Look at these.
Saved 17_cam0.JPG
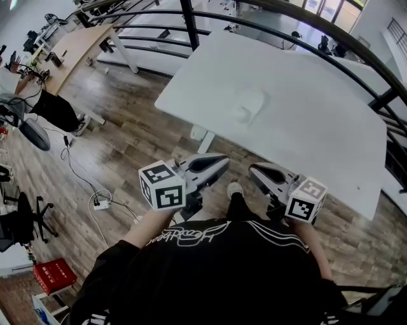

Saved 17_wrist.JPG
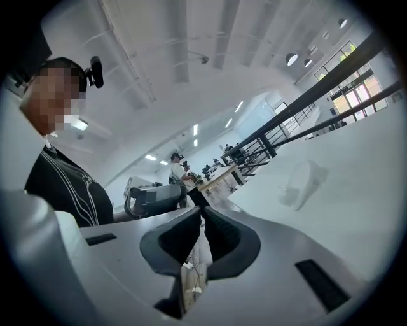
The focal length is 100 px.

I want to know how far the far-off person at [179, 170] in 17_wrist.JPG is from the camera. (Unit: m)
1.96 meters.
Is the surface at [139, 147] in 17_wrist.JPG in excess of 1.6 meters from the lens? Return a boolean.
True
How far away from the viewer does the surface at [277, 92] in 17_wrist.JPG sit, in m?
3.64 meters.
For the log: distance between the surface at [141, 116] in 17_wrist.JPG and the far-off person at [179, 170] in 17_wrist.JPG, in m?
2.16 meters.
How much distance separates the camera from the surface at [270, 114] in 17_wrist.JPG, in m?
4.32 meters.
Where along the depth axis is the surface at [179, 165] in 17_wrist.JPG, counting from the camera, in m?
2.02 meters.
